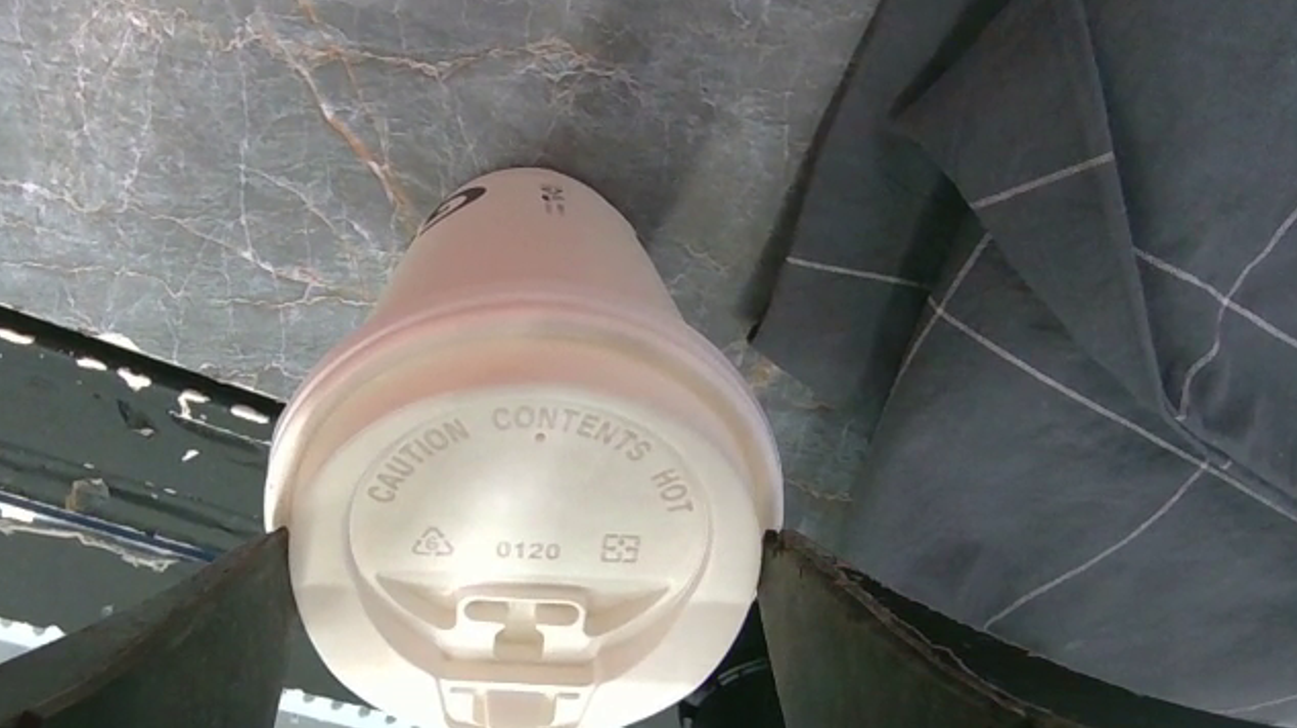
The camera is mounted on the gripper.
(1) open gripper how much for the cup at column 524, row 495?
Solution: 8.0 cm.
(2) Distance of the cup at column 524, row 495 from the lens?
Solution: 13.4 cm.
